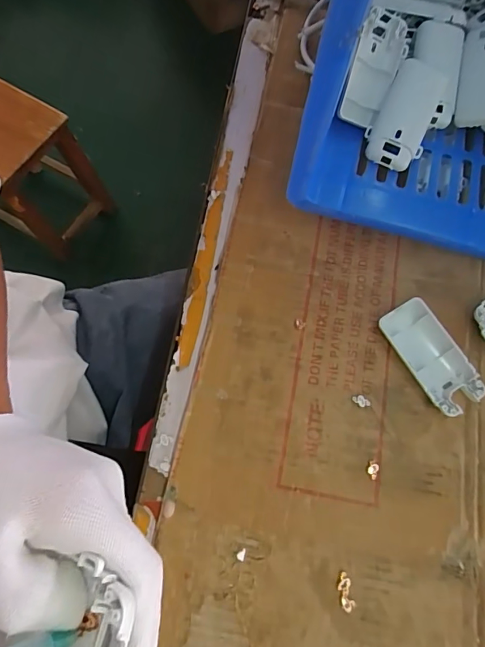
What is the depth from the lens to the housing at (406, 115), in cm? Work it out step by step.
Edges: (426, 64), (382, 167)
Physical size parallel to the image plane ≈ 10.1 cm
Apparent size = √((426 - 382)² + (167 - 64)²) = 112 px
Focal length ≈ 430 px
Distance from the camera = focal length × physical size / apparent size = 430 × 10.1 / 112 = 38.8 cm
